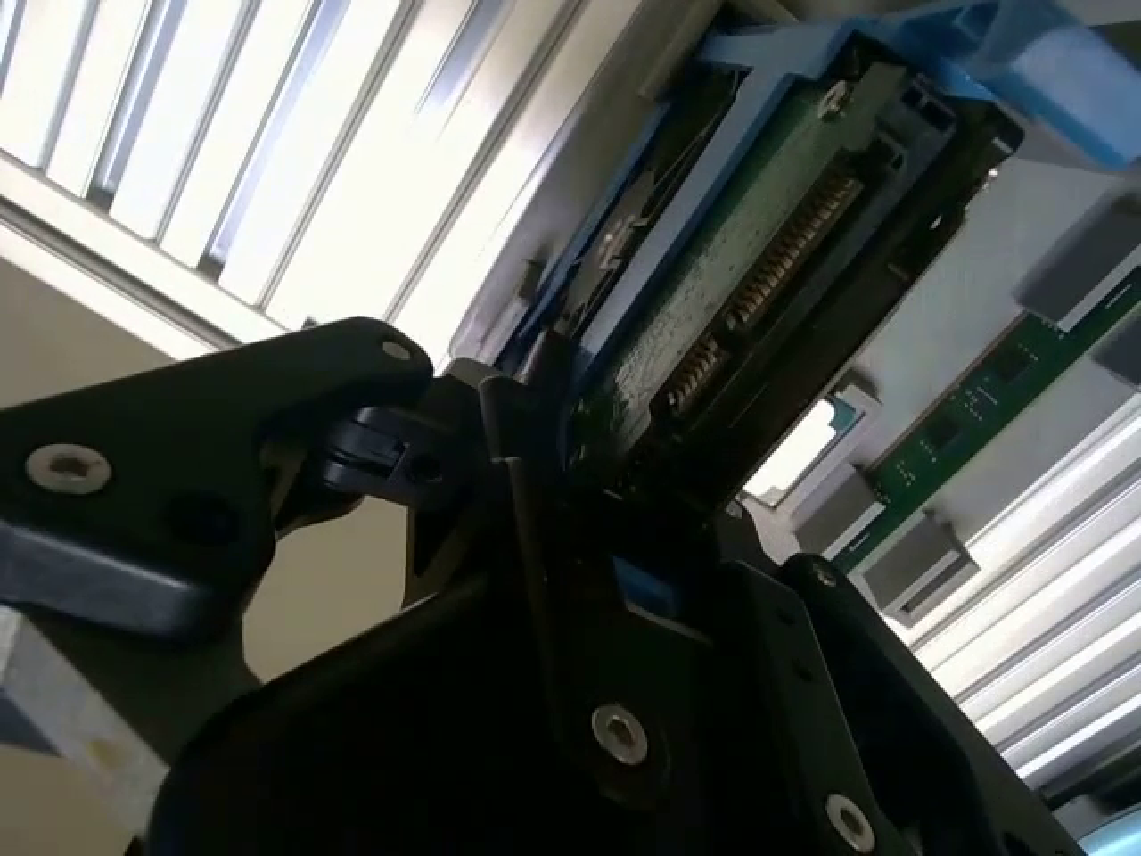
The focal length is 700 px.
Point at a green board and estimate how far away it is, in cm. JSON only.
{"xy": [1036, 352], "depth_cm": 22.4}
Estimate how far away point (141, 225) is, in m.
0.238
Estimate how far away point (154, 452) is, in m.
0.069
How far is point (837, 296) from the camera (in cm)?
9.4
